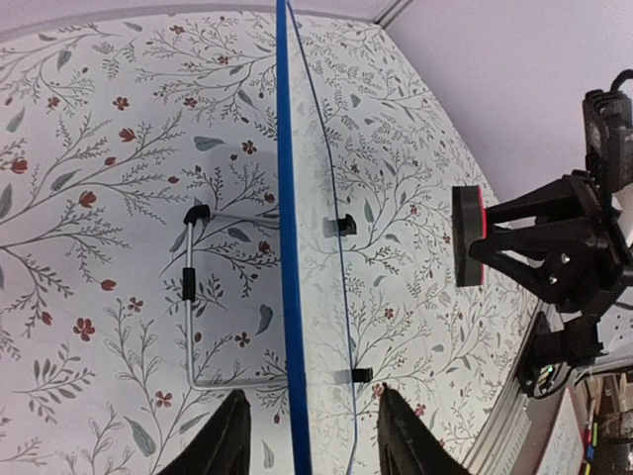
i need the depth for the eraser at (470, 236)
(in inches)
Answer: about 7.5 inches
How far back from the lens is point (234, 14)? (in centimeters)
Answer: about 41.3 centimeters
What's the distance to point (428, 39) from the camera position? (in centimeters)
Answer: about 65.4 centimeters
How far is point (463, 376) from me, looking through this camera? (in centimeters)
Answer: about 39.7 centimeters
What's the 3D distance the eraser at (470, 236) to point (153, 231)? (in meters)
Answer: about 0.238 meters
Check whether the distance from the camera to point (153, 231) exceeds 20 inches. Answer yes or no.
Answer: no
